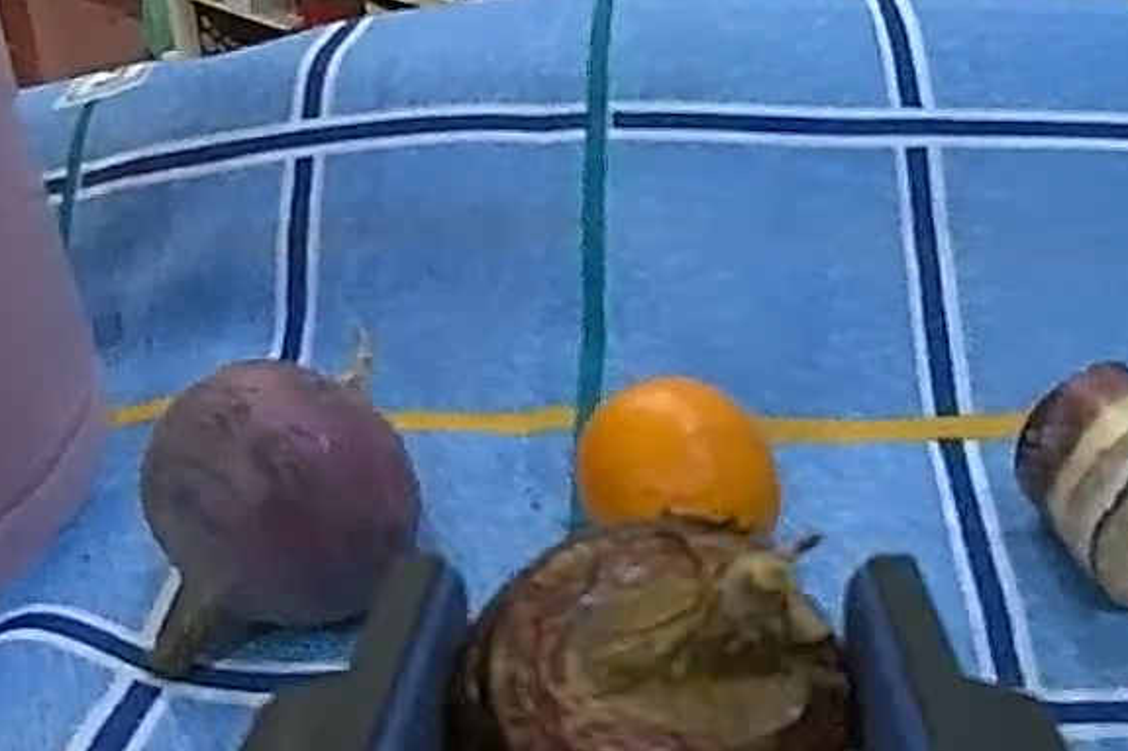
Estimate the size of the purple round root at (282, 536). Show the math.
True size: about 4.9 cm
Edges: (275, 360), (287, 635)
Size in pixels = sqrt((287 - 275)^2 + (635 - 360)^2) = 275 px
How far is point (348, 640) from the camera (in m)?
0.21
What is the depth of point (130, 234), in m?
0.31
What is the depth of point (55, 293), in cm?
24.8
